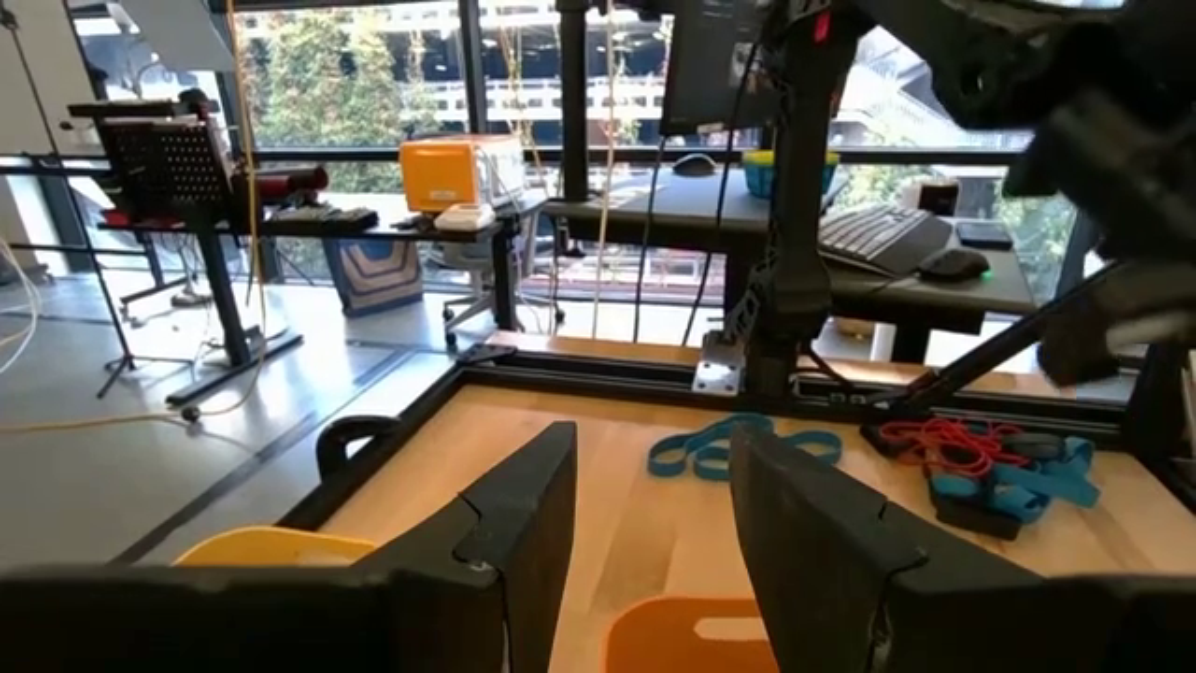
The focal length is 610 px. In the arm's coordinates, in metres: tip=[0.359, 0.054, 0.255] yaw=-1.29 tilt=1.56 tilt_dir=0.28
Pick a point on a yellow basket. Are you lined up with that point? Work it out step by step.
Yellow basket: pixel (258, 544)
Where the gripper would land, going straight down: below the picture
Offset right in the picture ≈ -0.227 m
Offset up in the picture ≈ 0.205 m
Picture right, in the arm's axes = (cos(yaw), sin(yaw)) = (cos(-1.29), sin(-1.29)) = (0.277, -0.961)
Picture up, in the arm's axes = (-sin(yaw), cos(yaw)) = (0.961, 0.277)
Move = offset right · picture right + offset up · picture up = -0.227 · (0.277, -0.961) + 0.205 · (0.961, 0.277) = (0.134, 0.275) m
Target = tip + move = (0.359, 0.054) + (0.134, 0.275) = (0.493, 0.329) m
Distance to move = √(0.134² + 0.275²) = 0.306 m
Lined up (within 0.02 m)? 0.306 ≥ 0.02, so no
